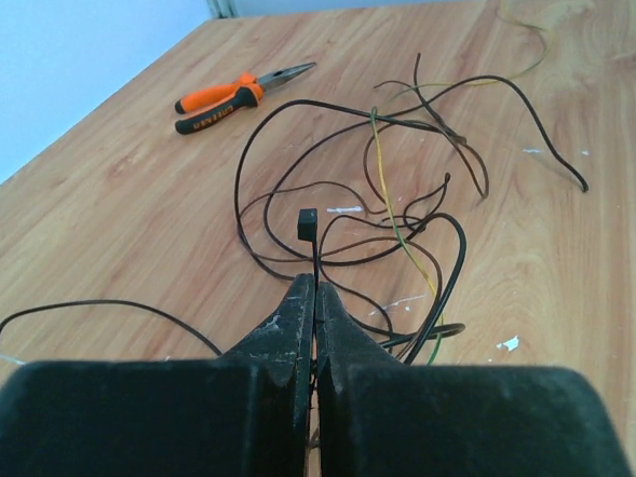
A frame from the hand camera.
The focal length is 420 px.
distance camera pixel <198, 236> 326 mm.
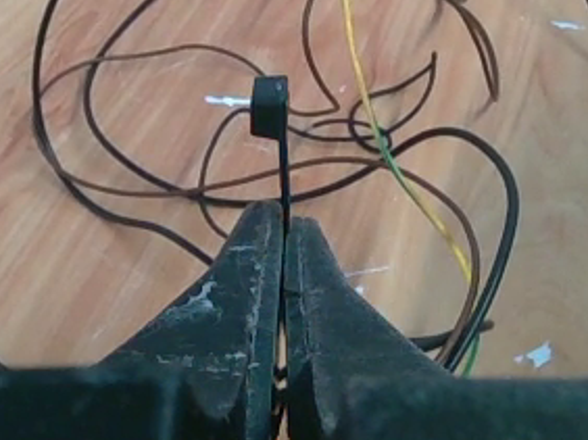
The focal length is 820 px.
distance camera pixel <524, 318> 251 mm.
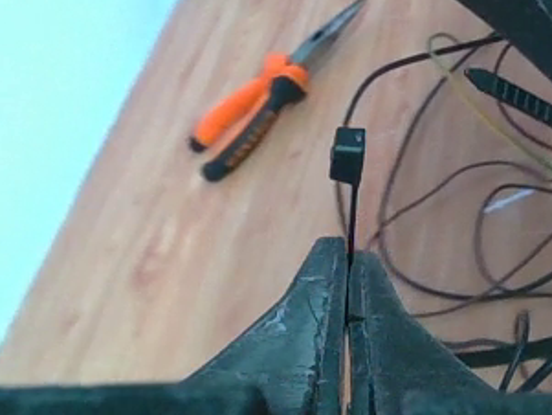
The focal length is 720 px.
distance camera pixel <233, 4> 669 mm.
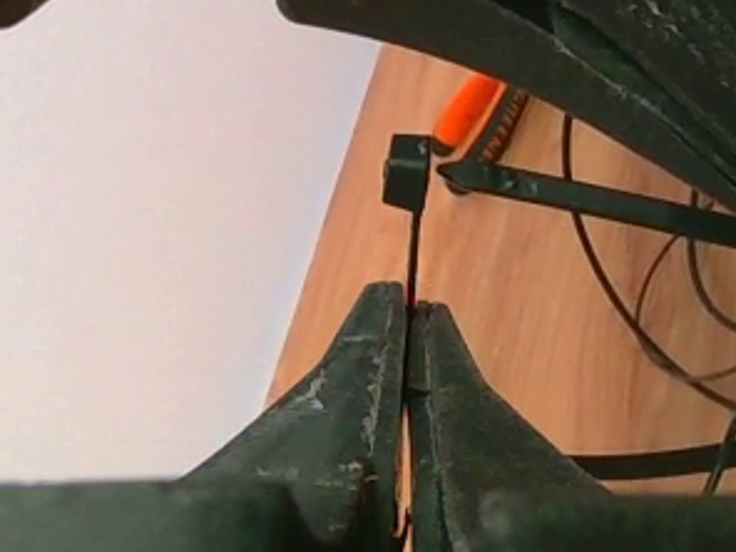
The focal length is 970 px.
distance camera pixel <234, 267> 655 mm.
